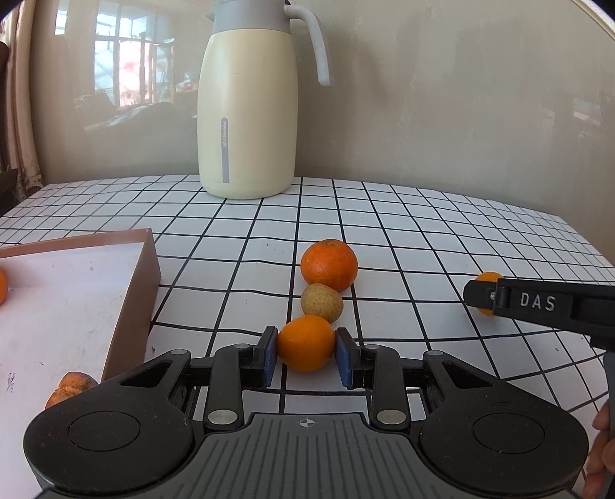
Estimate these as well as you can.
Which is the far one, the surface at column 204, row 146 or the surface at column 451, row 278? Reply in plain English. The surface at column 204, row 146, it's more distant.
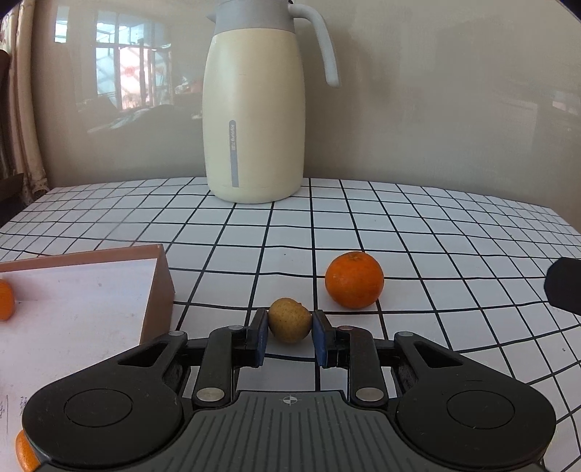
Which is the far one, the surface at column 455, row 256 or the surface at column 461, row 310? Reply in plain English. The surface at column 455, row 256, it's more distant.
